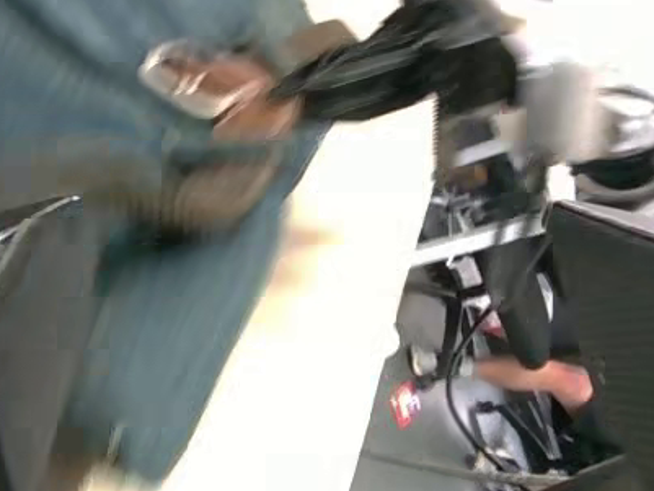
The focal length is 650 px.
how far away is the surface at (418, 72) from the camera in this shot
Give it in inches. Around 10.3 inches.
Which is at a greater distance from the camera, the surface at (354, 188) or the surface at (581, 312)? The more distant is the surface at (354, 188).
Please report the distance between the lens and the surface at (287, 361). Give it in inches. It's about 12.3 inches away.
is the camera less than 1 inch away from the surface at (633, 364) Nope
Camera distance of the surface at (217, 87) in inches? 10.5 inches from the camera.
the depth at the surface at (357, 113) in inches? Somewhere near 10.7 inches.
